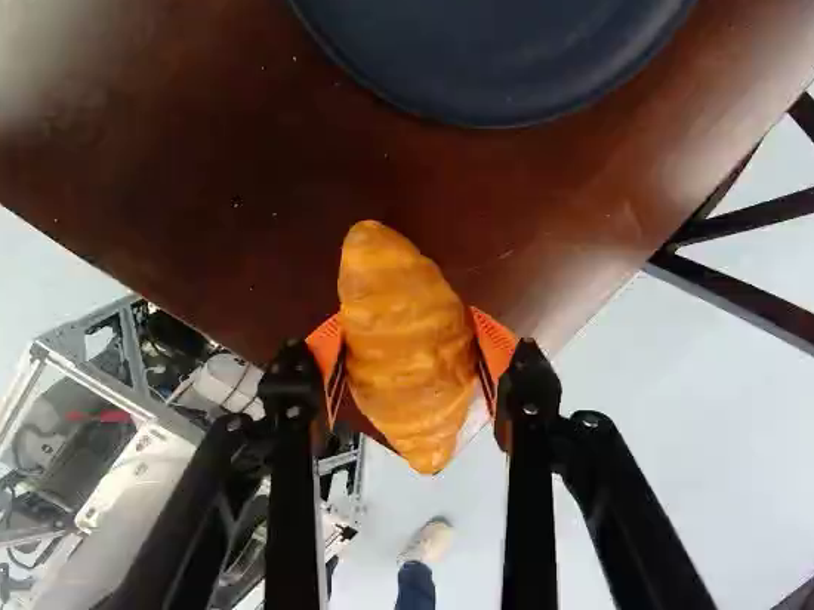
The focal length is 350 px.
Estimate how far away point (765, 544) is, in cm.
140.8
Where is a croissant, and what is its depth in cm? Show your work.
Pixel: (404, 320)
Edge pixels: (347, 353), (472, 338)
Apparent size = √((472 − 347)² + (353 − 338)²) = 126 px
True size ≈ 5.6 cm
Distance = focal length × true size ÷ apparent size = 350 × 5.6 ÷ 126 = 15.6 cm
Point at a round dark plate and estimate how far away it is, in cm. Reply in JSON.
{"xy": [480, 11], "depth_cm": 20.1}
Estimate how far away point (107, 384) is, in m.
0.49
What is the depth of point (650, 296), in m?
1.05
